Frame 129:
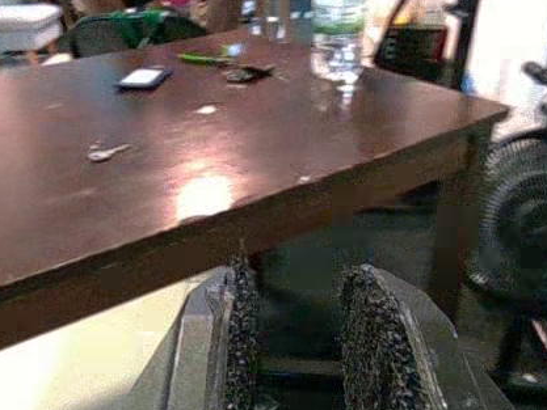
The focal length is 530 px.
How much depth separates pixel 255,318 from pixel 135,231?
around 32.4cm
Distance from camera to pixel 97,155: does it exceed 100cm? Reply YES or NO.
NO
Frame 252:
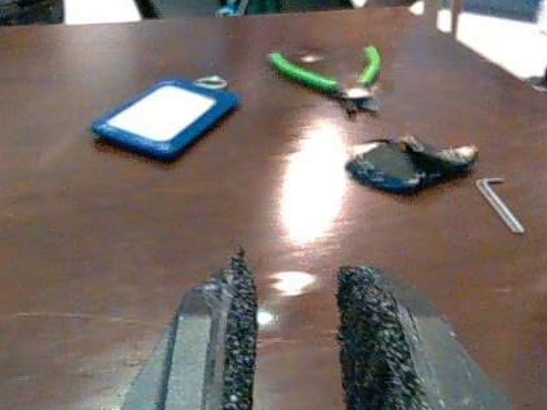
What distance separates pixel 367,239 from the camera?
around 26.0cm
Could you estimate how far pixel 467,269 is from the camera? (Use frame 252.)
around 24.3cm
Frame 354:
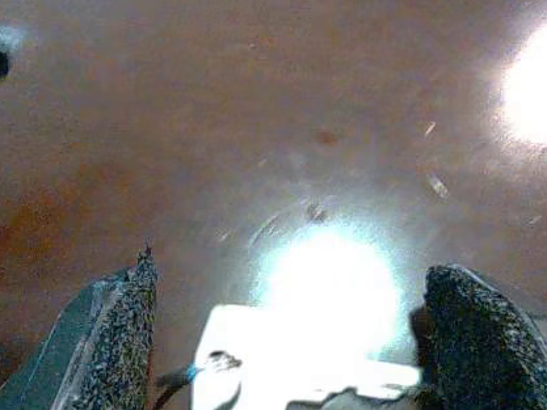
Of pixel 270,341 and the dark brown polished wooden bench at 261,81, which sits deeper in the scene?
the dark brown polished wooden bench at 261,81
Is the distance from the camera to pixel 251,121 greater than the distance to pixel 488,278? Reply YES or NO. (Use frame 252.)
YES
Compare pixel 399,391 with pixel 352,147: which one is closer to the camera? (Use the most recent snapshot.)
pixel 399,391
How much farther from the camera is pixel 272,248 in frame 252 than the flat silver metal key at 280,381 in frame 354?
15.2cm
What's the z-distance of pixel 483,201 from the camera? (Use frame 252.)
around 29.2cm
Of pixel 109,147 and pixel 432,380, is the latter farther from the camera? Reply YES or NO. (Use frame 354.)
NO
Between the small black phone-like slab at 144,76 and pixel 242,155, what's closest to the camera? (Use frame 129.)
pixel 242,155
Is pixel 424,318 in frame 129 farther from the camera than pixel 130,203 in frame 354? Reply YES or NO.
NO
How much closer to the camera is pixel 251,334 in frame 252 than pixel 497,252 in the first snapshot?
77.5cm
